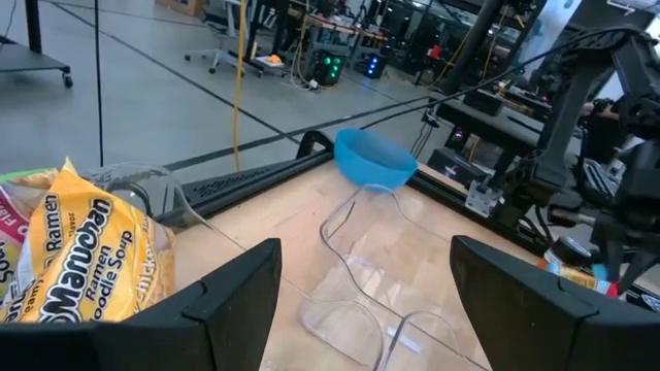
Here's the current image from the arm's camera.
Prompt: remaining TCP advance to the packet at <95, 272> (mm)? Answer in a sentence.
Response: Measured along the approach axis, the fingertips are short of the packet at <95, 272> by 74 mm.

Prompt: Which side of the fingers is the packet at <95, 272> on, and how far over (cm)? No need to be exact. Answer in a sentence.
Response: To line the gripper up with the packet at <95, 272>, it needs to move 15 cm to the left.

